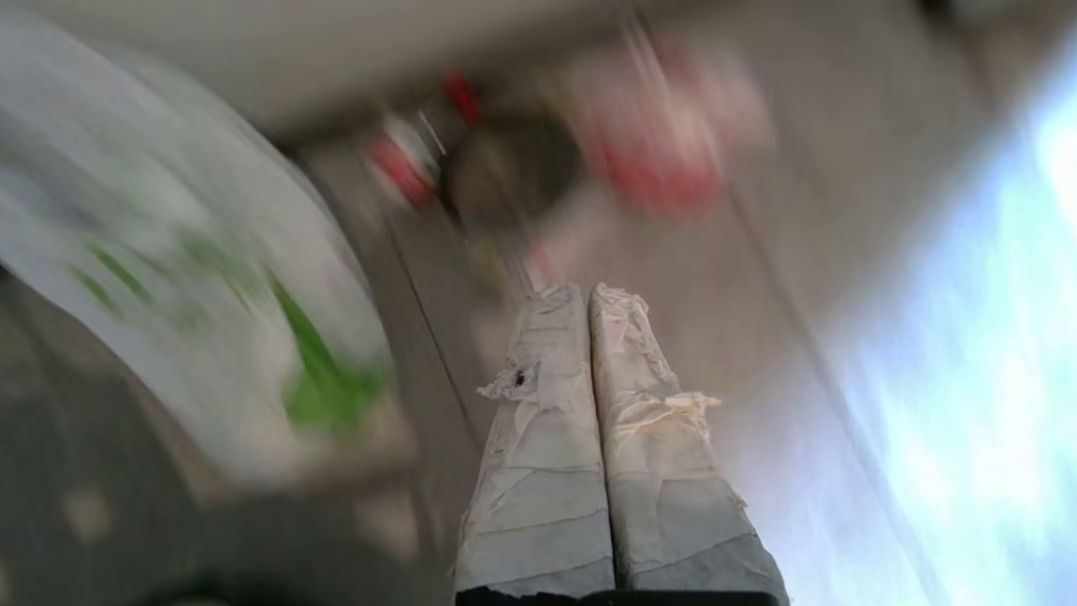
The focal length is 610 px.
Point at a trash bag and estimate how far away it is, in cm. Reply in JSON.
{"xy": [111, 184], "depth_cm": 42.3}
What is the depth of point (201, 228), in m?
0.434
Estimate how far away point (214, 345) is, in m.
0.541
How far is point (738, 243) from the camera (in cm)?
73.1
